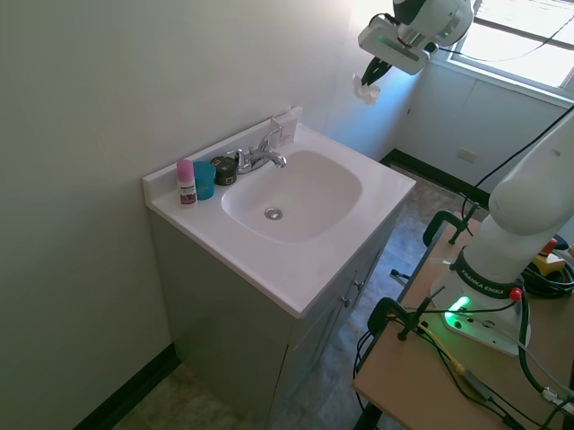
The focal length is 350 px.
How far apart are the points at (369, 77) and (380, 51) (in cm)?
8.7
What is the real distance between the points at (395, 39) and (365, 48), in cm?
7.8
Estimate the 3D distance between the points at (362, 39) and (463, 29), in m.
0.24
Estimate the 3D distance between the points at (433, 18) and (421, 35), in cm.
4.7
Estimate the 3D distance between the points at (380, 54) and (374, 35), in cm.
5.9
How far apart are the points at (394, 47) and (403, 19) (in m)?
0.18
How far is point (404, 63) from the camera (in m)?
0.96
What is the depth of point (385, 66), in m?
0.98
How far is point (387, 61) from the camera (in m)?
0.96
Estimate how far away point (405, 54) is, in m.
0.94
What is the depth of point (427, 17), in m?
0.74
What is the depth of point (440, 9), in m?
0.74
